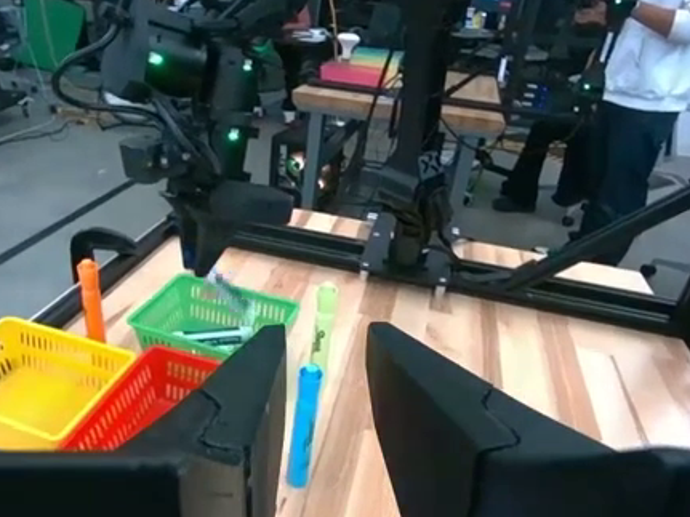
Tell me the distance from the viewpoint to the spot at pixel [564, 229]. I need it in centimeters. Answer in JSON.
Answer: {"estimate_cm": 299.8}
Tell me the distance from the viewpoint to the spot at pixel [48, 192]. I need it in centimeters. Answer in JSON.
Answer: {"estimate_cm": 284.7}
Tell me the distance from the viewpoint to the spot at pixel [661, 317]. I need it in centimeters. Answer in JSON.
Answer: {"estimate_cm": 72.1}
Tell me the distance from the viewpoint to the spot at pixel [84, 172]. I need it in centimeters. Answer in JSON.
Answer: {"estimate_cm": 319.7}
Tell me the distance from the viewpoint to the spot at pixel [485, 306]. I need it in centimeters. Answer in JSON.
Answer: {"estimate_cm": 72.7}
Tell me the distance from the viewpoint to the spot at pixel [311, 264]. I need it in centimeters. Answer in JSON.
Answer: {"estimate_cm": 77.1}
